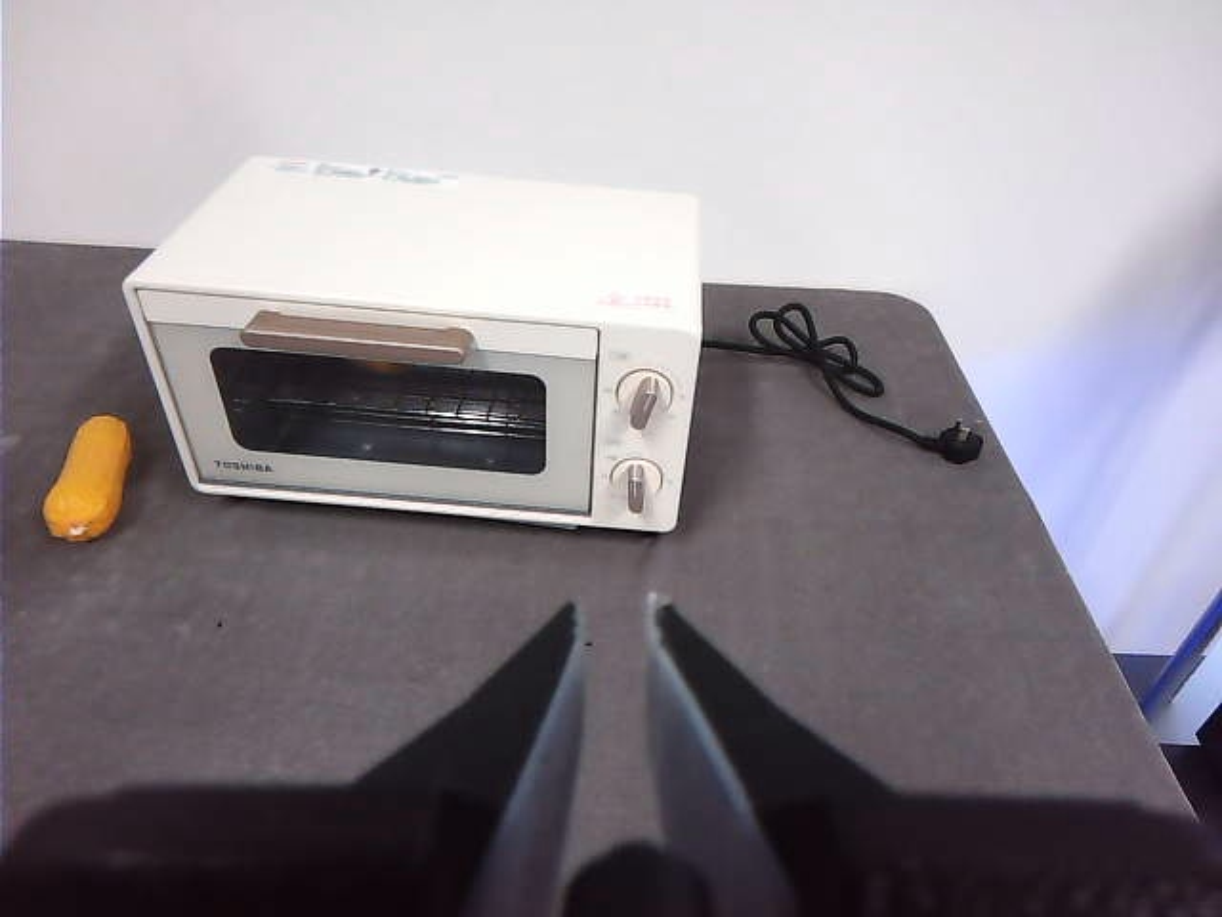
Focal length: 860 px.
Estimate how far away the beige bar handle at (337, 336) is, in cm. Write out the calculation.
Real size ≈ 13.5 cm
Edge pixels: (245, 328), (466, 349)
Size in pixels = sqrt((466 - 245)^2 + (349 - 328)^2) = 222 px
Distance = focal length * real size / size in pixels = 860 * 13.5 / 222 = 52.3 cm
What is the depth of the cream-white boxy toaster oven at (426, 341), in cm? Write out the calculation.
Real size ≈ 35.8 cm
Edge pixels: (133, 315), (696, 366)
Size in pixels = sqrt((696 - 133)^2 + (366 - 315)^2) = 565 px
Distance = focal length * real size / size in pixels = 860 * 35.8 / 565 = 54.5 cm
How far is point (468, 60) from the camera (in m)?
0.855
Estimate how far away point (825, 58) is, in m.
0.860
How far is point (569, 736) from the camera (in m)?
0.113
